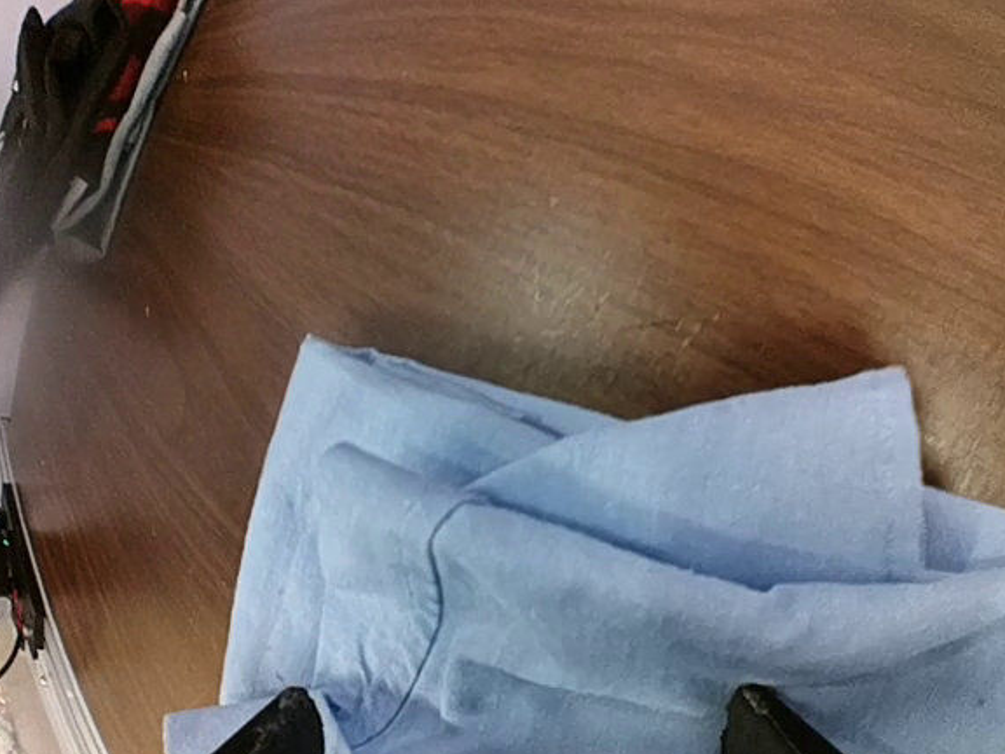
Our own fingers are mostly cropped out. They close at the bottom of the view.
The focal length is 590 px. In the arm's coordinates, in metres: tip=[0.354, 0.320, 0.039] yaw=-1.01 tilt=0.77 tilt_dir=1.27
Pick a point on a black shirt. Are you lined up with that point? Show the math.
Black shirt: pixel (79, 93)
Going straight down, the gripper lands at: (562, 705)
Error right in the picture ~ -0.281 m
Error up in the picture ~ 0.272 m
Picture right, in the arm's axes = (cos(yaw), sin(yaw)) = (cos(-1.01), sin(-1.01)) = (0.532, -0.847)
Picture up, in the arm's axes = (-sin(yaw), cos(yaw)) = (0.847, 0.532)
Move = error right * picture right + error up * picture up = -0.281 * (0.532, -0.847) + 0.272 * (0.847, 0.532) = (0.081, 0.383) m
Goal = tip + move = (0.354, 0.320) + (0.081, 0.383) = (0.435, 0.703) m
Length of the move = sqrt(0.081**2 + 0.383**2) = 0.391 m
Lined up (within 0.02 m)? 0.391 >= 0.02, so no
